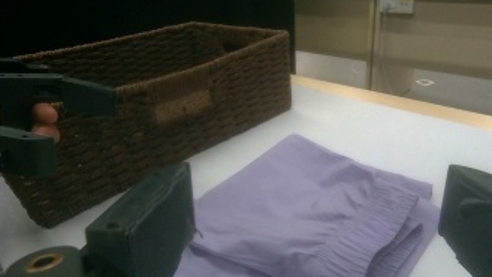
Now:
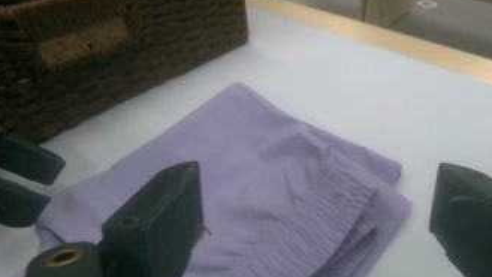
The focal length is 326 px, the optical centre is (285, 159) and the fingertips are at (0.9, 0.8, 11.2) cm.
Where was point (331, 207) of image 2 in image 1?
[386, 210]
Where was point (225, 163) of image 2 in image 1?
[295, 188]
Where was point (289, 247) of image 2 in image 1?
[362, 233]
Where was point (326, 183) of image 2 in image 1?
[378, 195]
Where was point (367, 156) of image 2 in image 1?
[404, 180]
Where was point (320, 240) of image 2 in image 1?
[382, 229]
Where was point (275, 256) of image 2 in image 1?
[355, 236]
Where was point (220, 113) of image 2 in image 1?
[283, 155]
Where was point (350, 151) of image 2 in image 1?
[391, 178]
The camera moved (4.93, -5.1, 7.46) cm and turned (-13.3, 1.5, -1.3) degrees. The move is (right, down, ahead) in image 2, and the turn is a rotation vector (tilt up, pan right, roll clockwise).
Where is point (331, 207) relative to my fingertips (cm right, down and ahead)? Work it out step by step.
Match in image 1: (386, 210)
Lens distortion: small
Without the rotation = (386, 210) rotated by (13.3, -1.5, 1.3) degrees = (375, 136)
Disparity in y = 136 − 207 = -71 px
Pixels from centre = 136 − 159 = -23 px
Depth = (focal length × move down − pixels from centre × move ahead) / disparity = (326 × (-5.1) − (-23) × 7.46) / (-71) = (-1662.6 − (-171.58)) / (-71) = -1491.02 / (-71) = 21.0 cm
Right of the camera = (x − centre x) × depth / focal length = (331 − 285) × 21.0 / 326 = 3.0 cm
Down from the camera = (y − centre y) × depth / focal length = (207 − 159) × 21.0 / 326 = 3.1 cm
Offset = (right, down, depth) − fingertips = (3.0, 3.1, 21.0) − (0.9, 0.8, 11.2) = (2.1, 2.3, 9.8) cm
Between the fingers? no
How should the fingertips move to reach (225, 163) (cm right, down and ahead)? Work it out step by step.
Match in image 1: (295, 188)
Lens distortion: small
Without the rotation = (295, 188) rotated by (13.3, -1.5, 1.3) degrees = (287, 112)
Disparity in x = 287 − 225 = 62 px
Pixels from centre = 287 − 285 = 2 px
Depth = (focal length × move right − pixels from centre × move ahead) / disparity = (326 × 4.93 − 2 × 7.46) / 62 = (1607.18 − 14.92) / 62 = 1592.26 / 62 = 25.7 cm
Right of the camera = (x − centre x) × depth / focal length = (225 − 285) × 25.7 / 326 = -4.7 cm
Down from the camera = (y − centre y) × depth / focal length = (163 − 159) × 25.7 / 326 = 0.3 cm
Offset = (right, down, depth) − fingertips = (-4.7, 0.3, 25.7) − (0.9, 0.8, 11.2) = (-5.6, -0.5, 14.5) cm
Between the fingers? no
